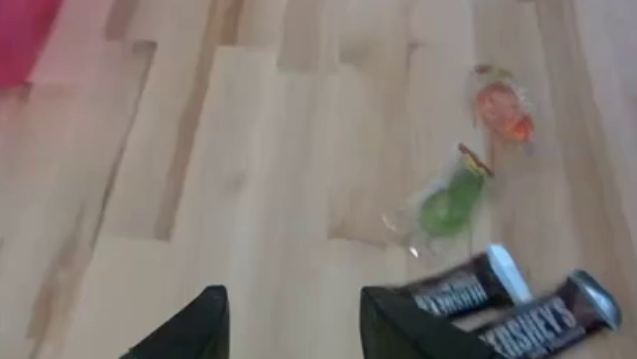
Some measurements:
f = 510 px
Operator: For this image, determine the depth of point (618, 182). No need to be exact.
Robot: Approx. 32 centimetres.
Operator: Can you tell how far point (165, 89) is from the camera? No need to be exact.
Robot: Approx. 34 centimetres.
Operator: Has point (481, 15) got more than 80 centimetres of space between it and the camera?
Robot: No.
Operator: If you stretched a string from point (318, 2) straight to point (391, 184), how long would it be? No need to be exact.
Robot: Approx. 16 centimetres.
